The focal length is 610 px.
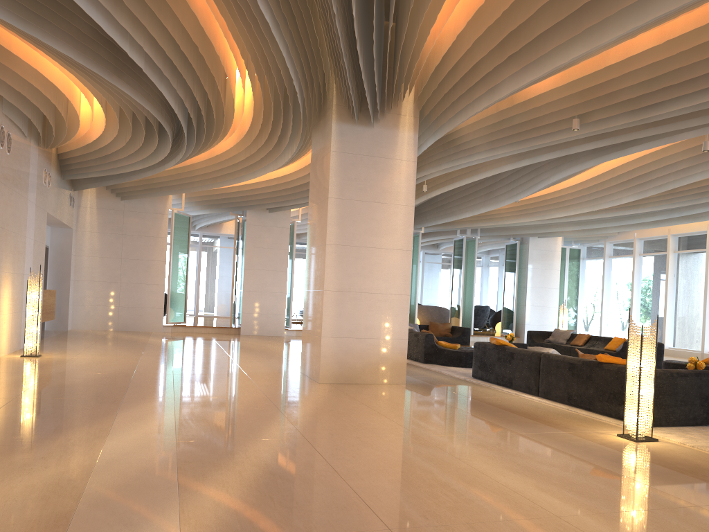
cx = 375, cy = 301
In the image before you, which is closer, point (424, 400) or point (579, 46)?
point (579, 46)

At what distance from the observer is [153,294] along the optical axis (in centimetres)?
1683

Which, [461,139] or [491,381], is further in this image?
[461,139]

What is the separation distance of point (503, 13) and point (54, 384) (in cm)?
631

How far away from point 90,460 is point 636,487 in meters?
3.60

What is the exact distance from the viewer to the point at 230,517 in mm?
3136

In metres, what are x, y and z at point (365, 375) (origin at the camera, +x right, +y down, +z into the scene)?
(-0.14, 1.02, 8.45)

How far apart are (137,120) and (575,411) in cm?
906

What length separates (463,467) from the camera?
14.2 ft

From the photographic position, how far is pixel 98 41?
656 cm

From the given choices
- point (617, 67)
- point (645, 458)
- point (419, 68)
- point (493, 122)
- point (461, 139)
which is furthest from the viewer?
point (461, 139)

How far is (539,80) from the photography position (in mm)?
6770

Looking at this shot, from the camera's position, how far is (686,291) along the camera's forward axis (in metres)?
17.4

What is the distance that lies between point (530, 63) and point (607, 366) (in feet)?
10.9

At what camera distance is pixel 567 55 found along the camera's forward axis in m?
5.82

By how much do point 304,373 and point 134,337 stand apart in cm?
729

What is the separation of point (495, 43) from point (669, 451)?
416 cm

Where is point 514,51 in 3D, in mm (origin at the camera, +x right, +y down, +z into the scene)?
(1368, -2471, 6074)

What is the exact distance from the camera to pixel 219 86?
810cm

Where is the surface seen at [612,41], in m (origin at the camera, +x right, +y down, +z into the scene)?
(2.21, -2.43, 5.74)

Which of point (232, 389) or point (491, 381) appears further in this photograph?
point (491, 381)

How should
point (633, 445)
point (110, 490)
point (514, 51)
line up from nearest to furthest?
point (110, 490) → point (633, 445) → point (514, 51)

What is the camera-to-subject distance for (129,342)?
1310 centimetres
